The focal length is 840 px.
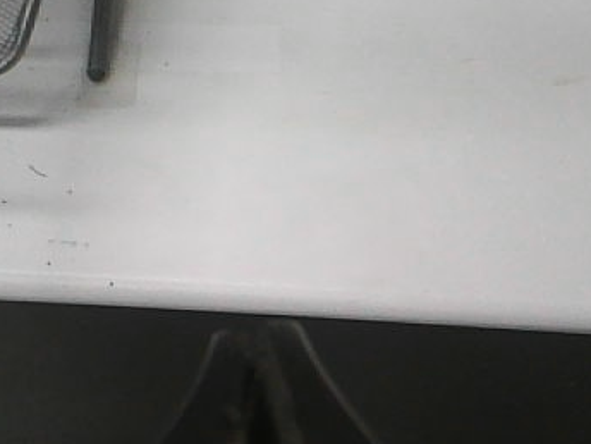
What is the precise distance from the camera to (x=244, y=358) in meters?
0.102

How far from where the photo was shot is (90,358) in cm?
109.2

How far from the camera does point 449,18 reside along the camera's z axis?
1.483ft

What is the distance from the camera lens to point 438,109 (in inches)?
17.00

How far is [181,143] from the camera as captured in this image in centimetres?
42.3

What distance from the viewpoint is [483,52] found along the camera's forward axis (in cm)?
44.4

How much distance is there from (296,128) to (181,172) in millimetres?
63

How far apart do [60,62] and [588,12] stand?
28.1cm

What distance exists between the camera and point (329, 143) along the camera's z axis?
42.4 cm

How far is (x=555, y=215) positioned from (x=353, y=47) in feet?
0.435

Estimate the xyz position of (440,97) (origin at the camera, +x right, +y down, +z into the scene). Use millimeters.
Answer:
(74, -64, 434)

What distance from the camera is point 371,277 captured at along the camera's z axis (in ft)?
1.309

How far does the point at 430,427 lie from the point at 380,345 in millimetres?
114

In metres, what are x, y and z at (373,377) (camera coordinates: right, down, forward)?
(0.097, 0.193, 1.080)

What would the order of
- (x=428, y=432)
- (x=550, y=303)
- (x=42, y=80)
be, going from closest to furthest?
(x=550, y=303)
(x=42, y=80)
(x=428, y=432)

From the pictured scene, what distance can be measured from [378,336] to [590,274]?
2.069ft

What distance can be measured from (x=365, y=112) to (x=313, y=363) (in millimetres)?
339

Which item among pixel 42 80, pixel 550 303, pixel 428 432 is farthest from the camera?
pixel 428 432

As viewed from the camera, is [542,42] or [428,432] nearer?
[542,42]

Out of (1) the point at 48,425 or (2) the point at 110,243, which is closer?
(2) the point at 110,243

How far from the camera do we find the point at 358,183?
416 millimetres

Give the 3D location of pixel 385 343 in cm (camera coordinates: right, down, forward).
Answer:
(10.6, 14.2, 102.0)

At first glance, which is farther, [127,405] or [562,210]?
[127,405]
